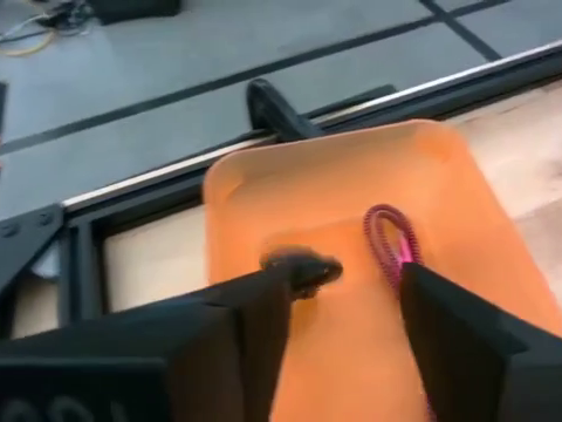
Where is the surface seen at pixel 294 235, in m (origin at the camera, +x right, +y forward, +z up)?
(0.009, 0.243, -0.015)

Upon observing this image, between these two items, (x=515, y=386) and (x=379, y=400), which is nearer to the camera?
(x=515, y=386)

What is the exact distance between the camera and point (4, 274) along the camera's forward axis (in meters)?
0.230

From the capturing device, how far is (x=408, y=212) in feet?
0.758

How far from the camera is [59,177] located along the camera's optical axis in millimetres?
1601

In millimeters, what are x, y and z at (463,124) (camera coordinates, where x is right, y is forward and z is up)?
(141, 283, 67)

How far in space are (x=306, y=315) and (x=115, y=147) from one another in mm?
1655

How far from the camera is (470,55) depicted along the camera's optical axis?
1699 millimetres

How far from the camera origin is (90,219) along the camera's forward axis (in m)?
0.248

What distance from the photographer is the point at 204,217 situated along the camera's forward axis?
0.855ft

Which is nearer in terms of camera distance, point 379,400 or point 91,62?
point 379,400

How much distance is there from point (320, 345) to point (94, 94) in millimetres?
2045

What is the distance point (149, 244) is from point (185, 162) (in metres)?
0.061

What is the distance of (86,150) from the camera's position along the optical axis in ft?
5.498

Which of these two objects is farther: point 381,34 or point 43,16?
point 43,16

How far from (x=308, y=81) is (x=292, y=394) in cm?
169.3

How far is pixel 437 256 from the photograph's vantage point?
21.8cm
